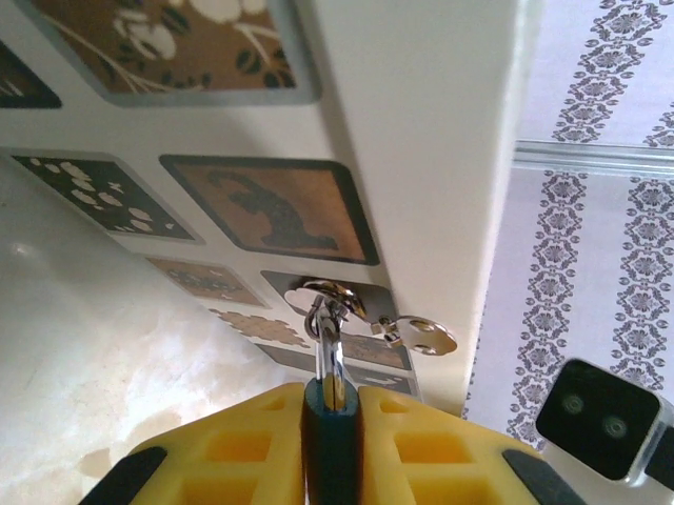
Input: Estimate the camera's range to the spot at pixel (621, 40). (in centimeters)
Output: 50cm
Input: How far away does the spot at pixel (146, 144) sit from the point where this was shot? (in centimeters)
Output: 6cm
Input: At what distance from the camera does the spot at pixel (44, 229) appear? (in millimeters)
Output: 89mm
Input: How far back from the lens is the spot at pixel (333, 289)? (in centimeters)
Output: 9cm
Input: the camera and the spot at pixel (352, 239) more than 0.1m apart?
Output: no
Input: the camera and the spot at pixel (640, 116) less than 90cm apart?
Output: yes
